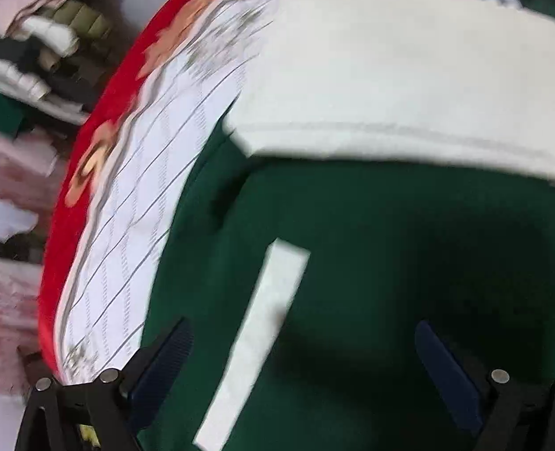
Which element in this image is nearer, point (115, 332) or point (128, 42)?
point (115, 332)

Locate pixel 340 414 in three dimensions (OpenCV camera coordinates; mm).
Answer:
(37, 120, 138)

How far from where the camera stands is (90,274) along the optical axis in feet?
1.042

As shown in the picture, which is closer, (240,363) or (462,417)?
(462,417)

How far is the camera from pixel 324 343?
0.521 feet

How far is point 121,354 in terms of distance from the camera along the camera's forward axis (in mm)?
252

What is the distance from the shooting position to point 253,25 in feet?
0.950

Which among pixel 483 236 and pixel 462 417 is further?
pixel 483 236

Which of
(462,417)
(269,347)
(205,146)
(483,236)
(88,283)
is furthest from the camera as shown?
(88,283)

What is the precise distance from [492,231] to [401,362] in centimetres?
9.8

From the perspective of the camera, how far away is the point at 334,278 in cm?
17.0

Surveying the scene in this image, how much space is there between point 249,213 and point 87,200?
34.3 centimetres

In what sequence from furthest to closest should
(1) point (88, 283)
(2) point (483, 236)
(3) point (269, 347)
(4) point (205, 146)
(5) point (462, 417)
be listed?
1. (1) point (88, 283)
2. (4) point (205, 146)
3. (3) point (269, 347)
4. (2) point (483, 236)
5. (5) point (462, 417)

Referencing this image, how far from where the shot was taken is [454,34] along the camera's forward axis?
0.513 feet

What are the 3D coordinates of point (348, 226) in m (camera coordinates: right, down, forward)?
(0.046, 0.001, 0.174)

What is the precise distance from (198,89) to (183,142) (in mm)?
78

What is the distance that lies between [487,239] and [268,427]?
194mm

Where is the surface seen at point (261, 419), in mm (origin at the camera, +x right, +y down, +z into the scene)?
(-15, 137, 158)

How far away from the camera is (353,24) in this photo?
20.2 centimetres

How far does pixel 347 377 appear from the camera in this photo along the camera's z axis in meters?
0.145

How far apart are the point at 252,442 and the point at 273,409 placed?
3.6 centimetres

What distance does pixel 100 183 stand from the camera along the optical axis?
36.0 centimetres

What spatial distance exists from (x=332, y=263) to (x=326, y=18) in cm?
24.5
